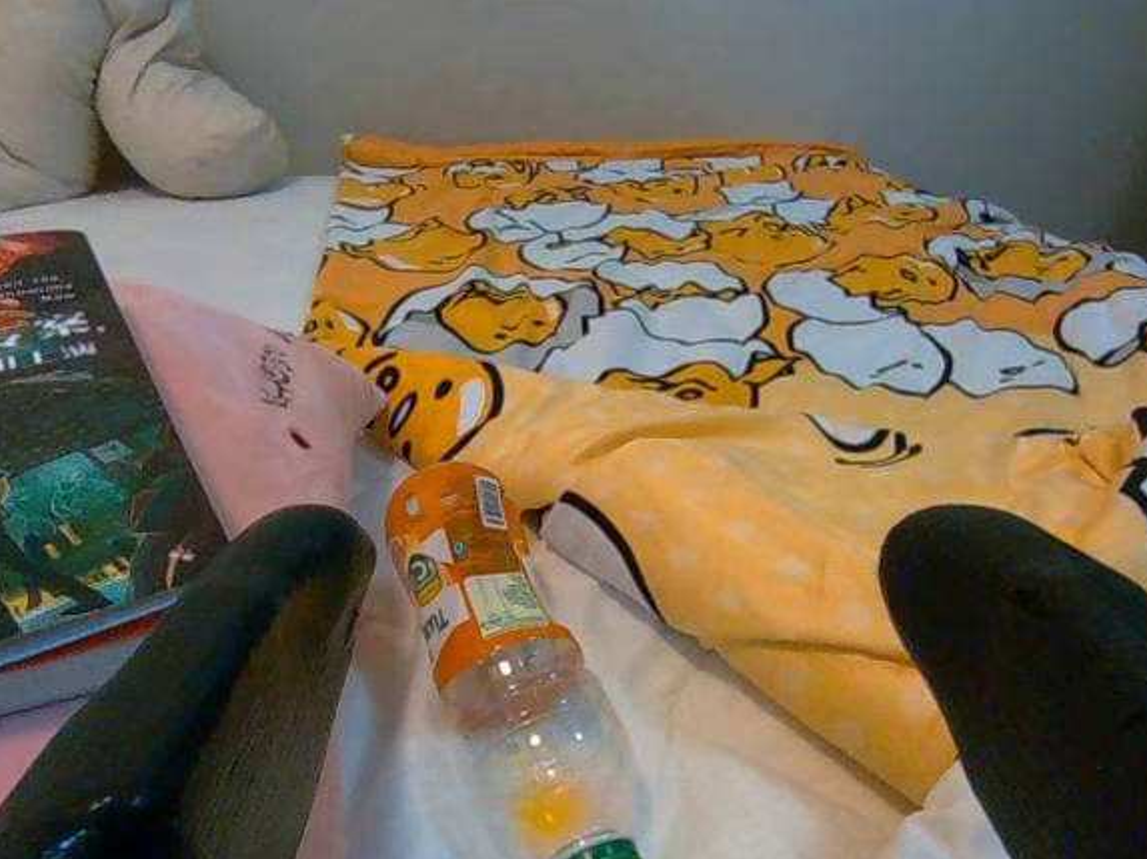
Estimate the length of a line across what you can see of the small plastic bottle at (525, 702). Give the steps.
Real size ≈ 5.2 cm
Edges: (460, 730), (593, 675)
Size in pixels = √((593 - 460)² + (730 - 675)²) = 144 px
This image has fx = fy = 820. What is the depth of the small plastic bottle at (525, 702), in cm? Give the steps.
Distance from the camera = focal length × real size / size in pixels = 820 × 5.2 / 144 = 29.6 cm
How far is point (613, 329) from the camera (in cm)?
61.6
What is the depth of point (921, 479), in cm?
37.7
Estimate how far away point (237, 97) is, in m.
1.034
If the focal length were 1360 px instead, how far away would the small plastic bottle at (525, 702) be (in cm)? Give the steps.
Distance from the camera = focal length × real size / size in pixels = 1360 × 5.2 / 144 = 49.1 cm
